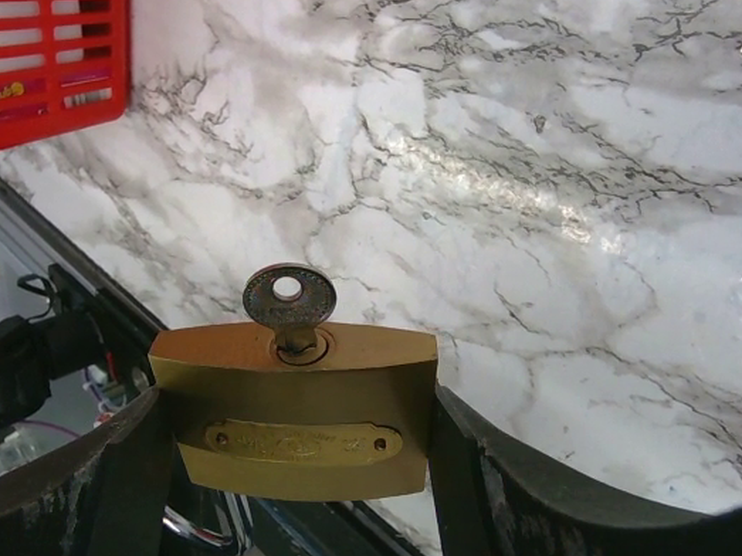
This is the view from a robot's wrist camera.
<question>More than 4 centimetres wide: is that true of the brass padlock? (Y/N)</question>
<answer>Y</answer>
